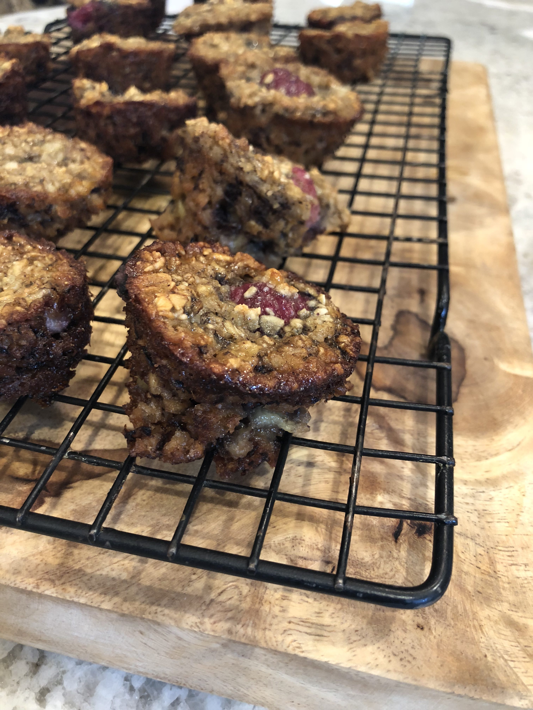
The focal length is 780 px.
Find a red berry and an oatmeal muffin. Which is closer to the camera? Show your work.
Red berry: pixel (269, 301), depth ≈ 23.0 cm
Oatmeal muffin: pixel (226, 354), depth ≈ 20.8 cm
Depths: 20.8 < 23.0
Closer to the camera: oatmeal muffin
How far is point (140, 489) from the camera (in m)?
0.23
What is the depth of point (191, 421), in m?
0.22
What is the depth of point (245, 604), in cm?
20.4
